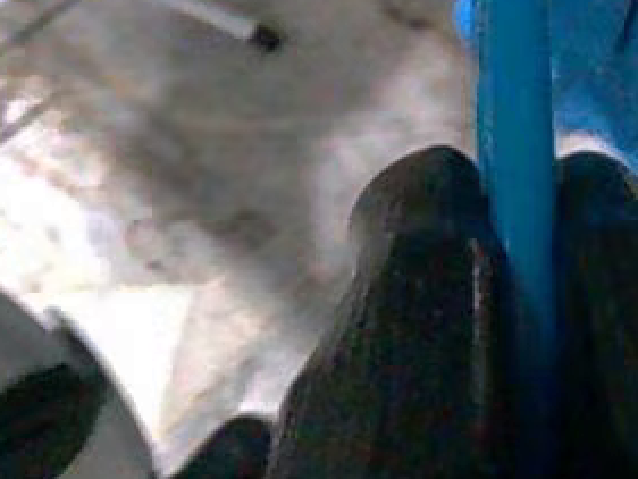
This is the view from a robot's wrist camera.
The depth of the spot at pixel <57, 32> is 118.6 centimetres.
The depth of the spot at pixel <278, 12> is 111.2 centimetres.
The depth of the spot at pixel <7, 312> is 46.6 centimetres.
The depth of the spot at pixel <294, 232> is 95.8 centimetres.
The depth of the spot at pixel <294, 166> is 99.6 centimetres.
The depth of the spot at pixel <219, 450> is 83.9 centimetres.
